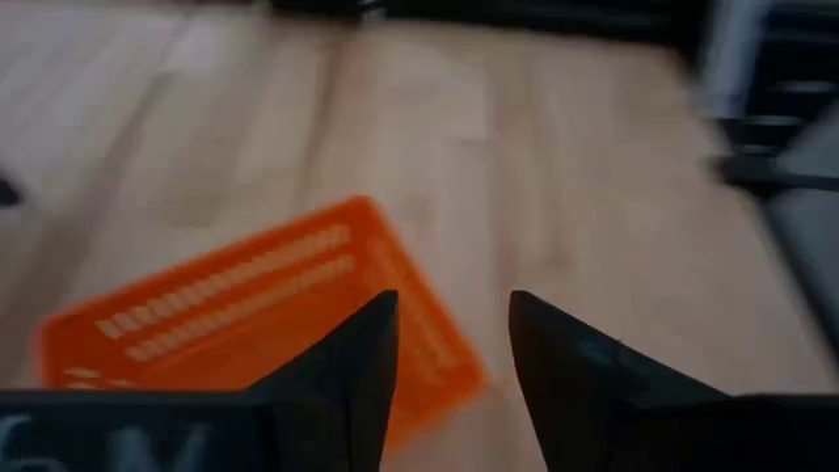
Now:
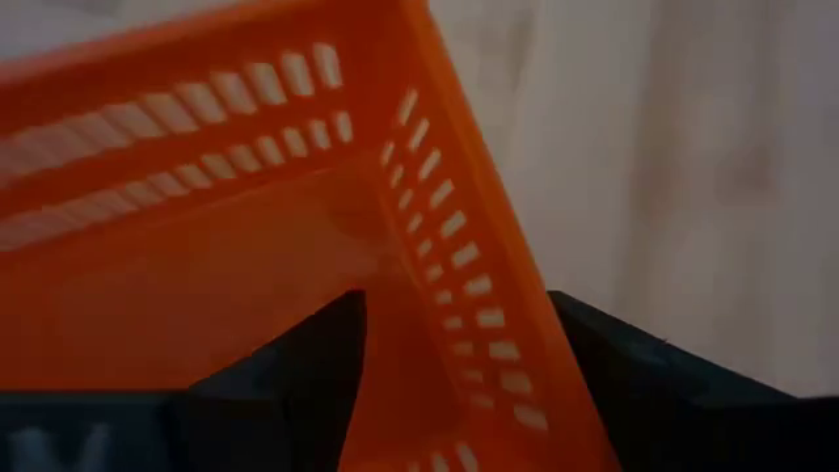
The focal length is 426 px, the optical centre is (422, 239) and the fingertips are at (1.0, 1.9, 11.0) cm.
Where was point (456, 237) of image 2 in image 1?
[413, 310]
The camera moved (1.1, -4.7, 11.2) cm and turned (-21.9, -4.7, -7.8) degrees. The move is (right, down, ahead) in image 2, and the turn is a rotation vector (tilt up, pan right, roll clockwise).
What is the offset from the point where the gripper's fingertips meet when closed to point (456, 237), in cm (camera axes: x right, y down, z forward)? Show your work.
Same point in image 1: (413, 310)
Lens distortion: small
Without the rotation = (413, 310) rotated by (21.9, 4.7, 7.8) degrees = (450, 146)
Shift in y = 146 - 237 = -91 px
Pixels from centre = 146 - 239 = -93 px
Depth = (focal length × move down - pixels from centre × move ahead) / shift = (426 × (-4.7) - (-93) × 11.2) / (-91) = (-2002.2 - (-1041.6)) / (-91) = -960.6 / (-91) = 10.6 cm
Right of the camera = (x - centre x) × depth / focal length = (456 - 422) × 10.6 / 426 = 0.8 cm
Down from the camera = (y - centre y) × depth / focal length = (237 - 239) × 10.6 / 426 = 0.0 cm
Offset = (right, down, depth) - fingertips = (0.8, 0.0, 10.6) - (1.0, 1.9, 11.0) = (-0.2, -1.9, -0.4) cm
If I closed now, would that point be between the fingertips? no
